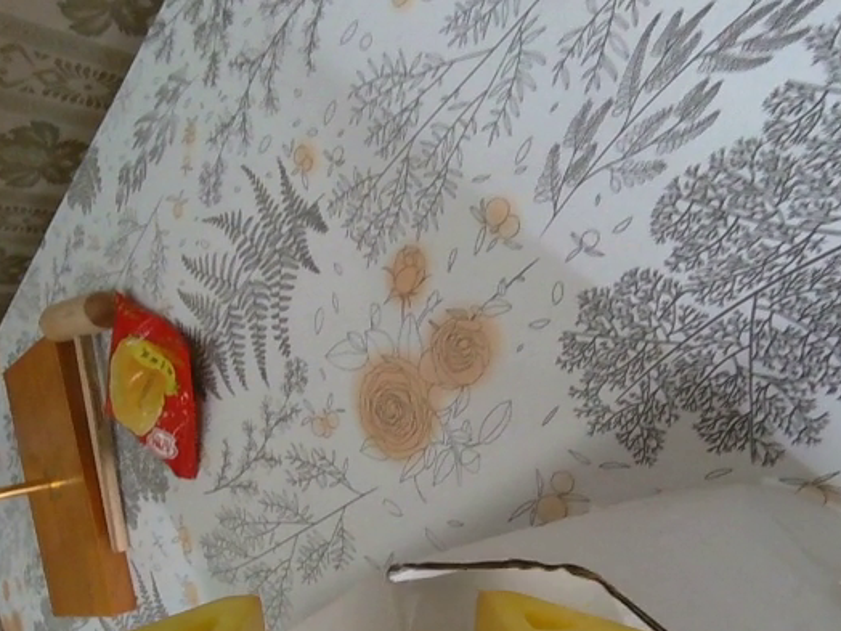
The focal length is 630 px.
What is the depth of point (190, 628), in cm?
7.9
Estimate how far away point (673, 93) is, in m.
0.182
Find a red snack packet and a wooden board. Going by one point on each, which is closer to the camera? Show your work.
Red snack packet: pixel (153, 402), depth ≈ 37.2 cm
Wooden board: pixel (89, 577), depth ≈ 46.0 cm
Depths: 37.2 < 46.0
Closer to the camera: red snack packet
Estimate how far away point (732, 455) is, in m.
0.181
